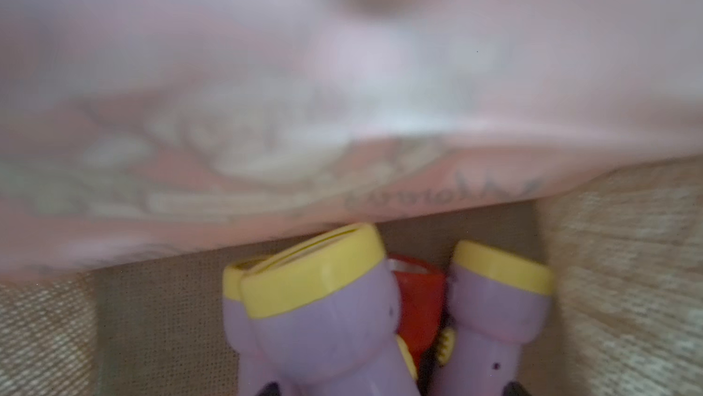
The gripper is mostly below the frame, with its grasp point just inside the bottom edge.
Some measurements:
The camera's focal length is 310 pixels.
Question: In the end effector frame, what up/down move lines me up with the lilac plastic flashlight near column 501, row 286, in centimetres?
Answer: up 0.3

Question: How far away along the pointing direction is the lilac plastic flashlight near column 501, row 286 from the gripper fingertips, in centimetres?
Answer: 4.4

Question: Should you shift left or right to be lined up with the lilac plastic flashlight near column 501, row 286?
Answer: right

